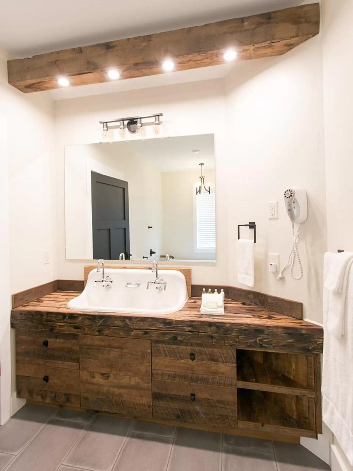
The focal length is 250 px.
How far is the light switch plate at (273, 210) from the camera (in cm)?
163.9
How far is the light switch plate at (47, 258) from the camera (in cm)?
217.0
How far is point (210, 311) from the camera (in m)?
1.60
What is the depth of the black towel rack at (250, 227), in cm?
175.8
